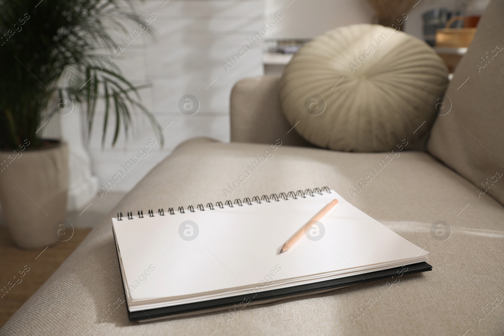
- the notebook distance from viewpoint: 0.346 m
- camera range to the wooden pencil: 0.379 m
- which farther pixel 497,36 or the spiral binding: pixel 497,36
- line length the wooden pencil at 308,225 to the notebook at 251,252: 0.060 m
